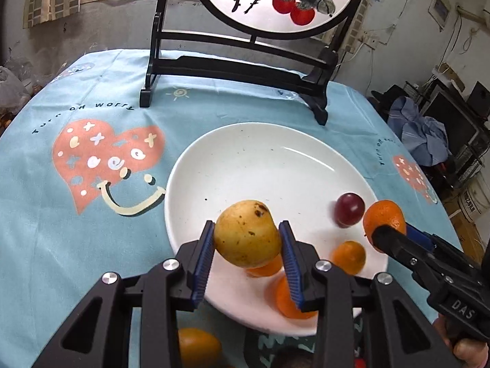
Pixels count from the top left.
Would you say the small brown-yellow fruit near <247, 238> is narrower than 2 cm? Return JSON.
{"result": false}
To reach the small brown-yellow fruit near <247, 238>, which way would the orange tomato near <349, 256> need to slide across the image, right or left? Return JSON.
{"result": "left"}
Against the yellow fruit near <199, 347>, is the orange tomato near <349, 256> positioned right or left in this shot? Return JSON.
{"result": "right"}
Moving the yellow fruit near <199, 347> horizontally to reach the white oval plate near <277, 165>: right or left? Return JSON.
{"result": "right"}
